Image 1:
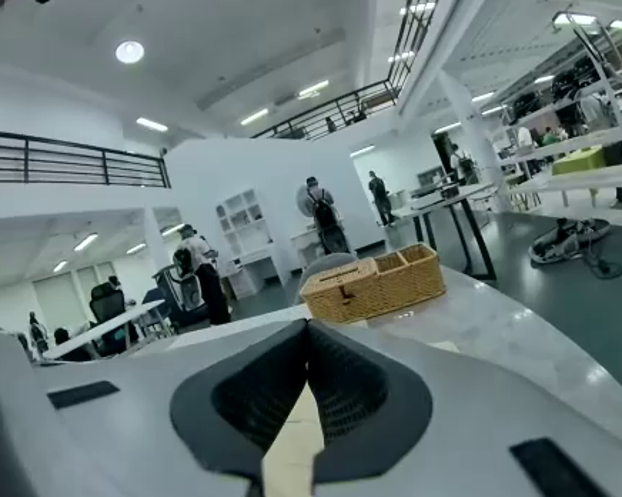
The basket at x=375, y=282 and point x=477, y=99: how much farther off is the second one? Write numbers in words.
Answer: two hundred eighty-five centimetres
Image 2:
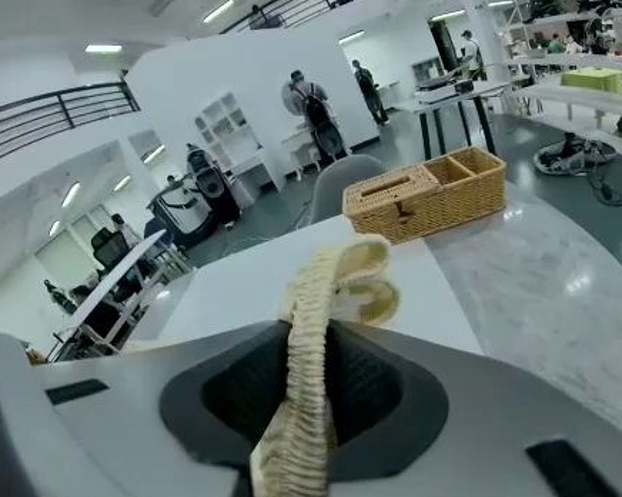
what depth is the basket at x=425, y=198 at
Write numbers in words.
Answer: thirty-four centimetres
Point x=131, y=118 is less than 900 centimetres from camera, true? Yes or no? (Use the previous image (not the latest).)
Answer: yes
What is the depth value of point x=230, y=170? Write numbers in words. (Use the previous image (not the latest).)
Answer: four hundred three centimetres
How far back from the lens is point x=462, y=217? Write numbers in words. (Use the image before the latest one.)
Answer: three hundred thirty-nine centimetres
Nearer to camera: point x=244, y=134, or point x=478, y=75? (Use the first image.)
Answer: point x=478, y=75
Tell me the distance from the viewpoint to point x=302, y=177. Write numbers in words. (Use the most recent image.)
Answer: three hundred fifty-eight centimetres
